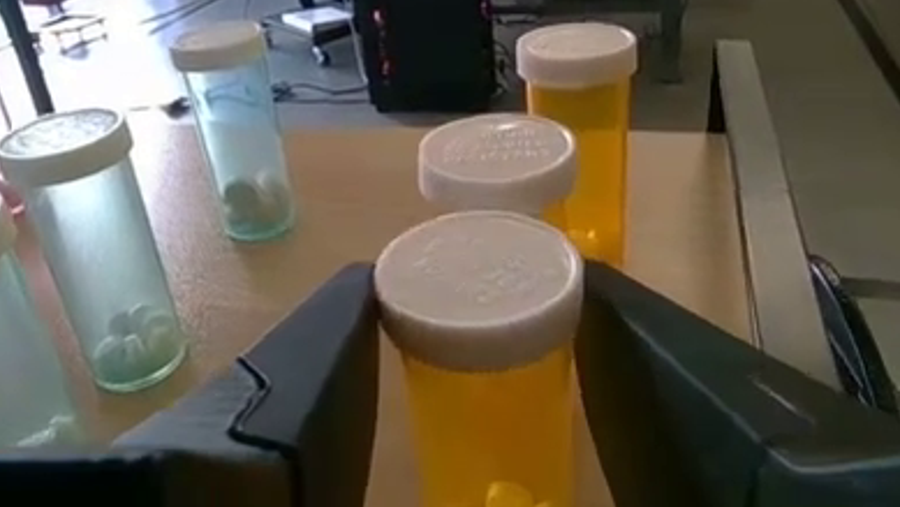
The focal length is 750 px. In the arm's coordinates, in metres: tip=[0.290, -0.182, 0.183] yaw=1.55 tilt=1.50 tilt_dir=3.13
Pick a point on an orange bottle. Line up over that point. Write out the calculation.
Orange bottle: at (475, 385)
Where the gripper would land: (487, 290)
Offset right in the picture ≈ -0.003 m
Offset up in the picture ≈ -0.021 m
Picture right, in the arm's axes = (cos(yaw), sin(yaw)) = (cos(1.55), sin(1.55)) = (0.021, 1.000)
Picture up, in the arm's axes = (-sin(yaw), cos(yaw)) = (-1.000, 0.021)
Move = offset right * picture right + offset up * picture up = -0.003 * (0.021, 1.000) + (-0.021) * (-1.000, 0.021) = (0.021, -0.003) m
Goal = tip + move = (0.290, -0.182) + (0.021, -0.003) = (0.311, -0.185) m
Length of the move = sqrt(0.021^2 + (-0.003)^2) = 0.021 m
Lined up already (within 0.02 m)? 0.021 >= 0.02, so no
